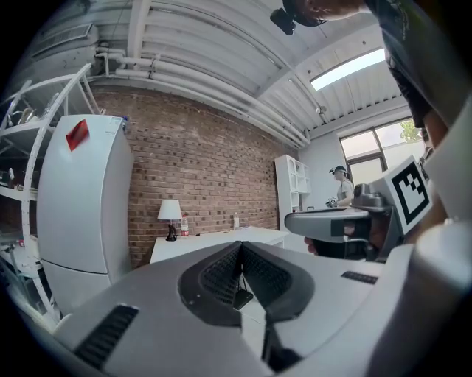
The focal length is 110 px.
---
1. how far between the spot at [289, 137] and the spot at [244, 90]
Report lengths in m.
1.51
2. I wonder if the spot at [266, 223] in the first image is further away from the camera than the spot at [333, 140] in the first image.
no
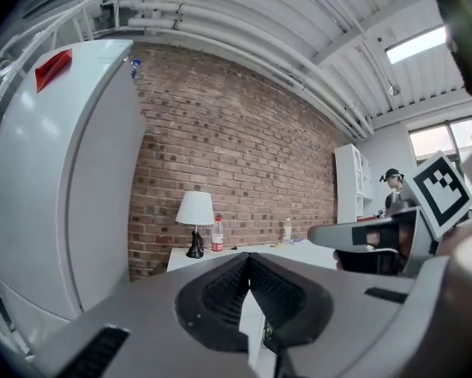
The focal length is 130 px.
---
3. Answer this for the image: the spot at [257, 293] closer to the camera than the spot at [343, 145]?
yes
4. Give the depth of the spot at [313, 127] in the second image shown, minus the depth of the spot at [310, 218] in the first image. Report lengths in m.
1.30
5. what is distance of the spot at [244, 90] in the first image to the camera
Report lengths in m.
1.53
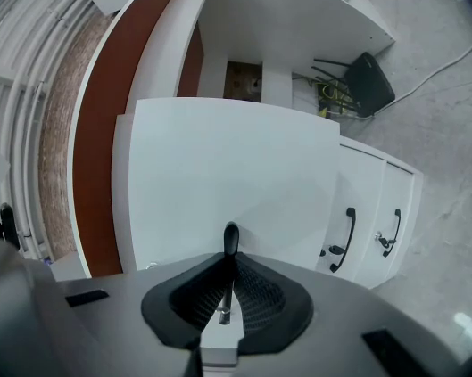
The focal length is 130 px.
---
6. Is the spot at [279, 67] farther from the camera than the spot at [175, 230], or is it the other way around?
spot at [279, 67]
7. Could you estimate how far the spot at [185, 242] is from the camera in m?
0.11
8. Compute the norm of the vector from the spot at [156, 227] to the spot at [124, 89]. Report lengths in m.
0.20
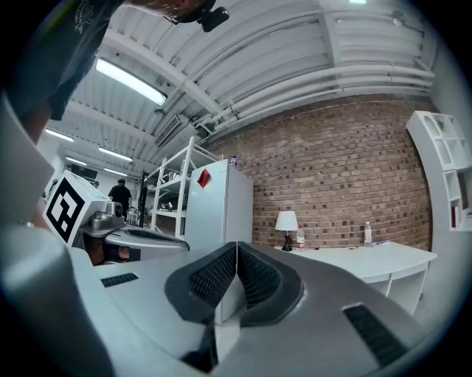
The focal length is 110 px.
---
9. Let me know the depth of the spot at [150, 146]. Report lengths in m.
2.71
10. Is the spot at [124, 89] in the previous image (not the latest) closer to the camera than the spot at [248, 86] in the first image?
yes
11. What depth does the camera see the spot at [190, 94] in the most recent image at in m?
1.30
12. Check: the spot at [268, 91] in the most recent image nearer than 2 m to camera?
yes
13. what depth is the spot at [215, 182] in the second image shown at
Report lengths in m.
0.89
